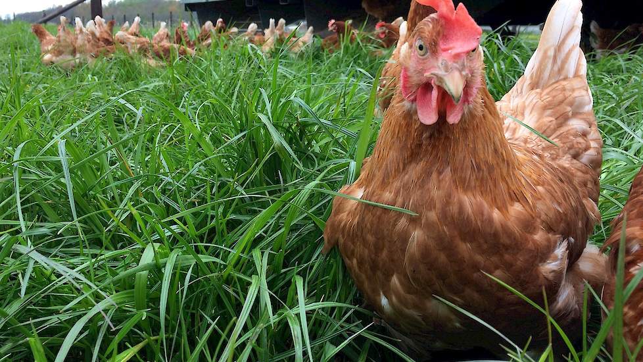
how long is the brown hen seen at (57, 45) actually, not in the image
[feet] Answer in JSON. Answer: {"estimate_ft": 1.2}
